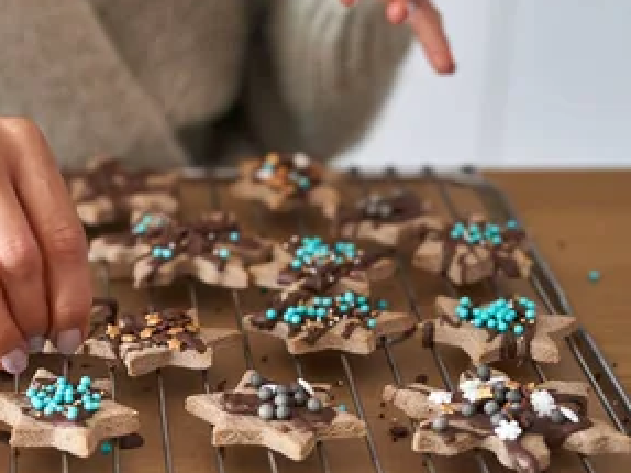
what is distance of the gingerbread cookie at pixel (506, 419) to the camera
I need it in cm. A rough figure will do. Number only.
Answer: 78
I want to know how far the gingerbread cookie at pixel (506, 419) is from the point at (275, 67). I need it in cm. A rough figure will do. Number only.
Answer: 45
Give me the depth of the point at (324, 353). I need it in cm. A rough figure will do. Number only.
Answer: 86
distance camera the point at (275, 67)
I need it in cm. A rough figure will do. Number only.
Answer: 119
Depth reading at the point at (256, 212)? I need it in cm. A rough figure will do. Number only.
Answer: 100
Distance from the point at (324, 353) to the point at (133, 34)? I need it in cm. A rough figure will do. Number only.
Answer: 33
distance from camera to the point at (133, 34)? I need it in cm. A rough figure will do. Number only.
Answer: 114
